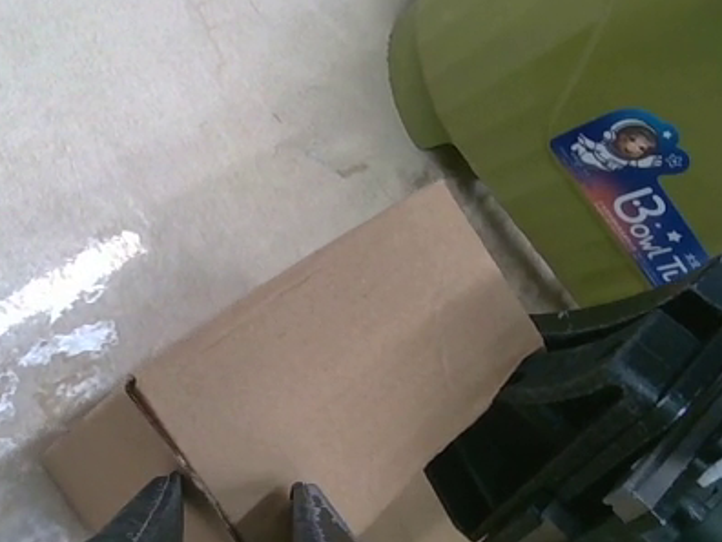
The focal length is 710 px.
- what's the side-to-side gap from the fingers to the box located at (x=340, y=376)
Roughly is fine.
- Looks like 2 centimeters to the right.
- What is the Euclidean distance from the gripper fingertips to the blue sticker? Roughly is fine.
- Estimated at 21 centimeters.
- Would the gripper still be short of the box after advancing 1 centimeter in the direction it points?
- Yes
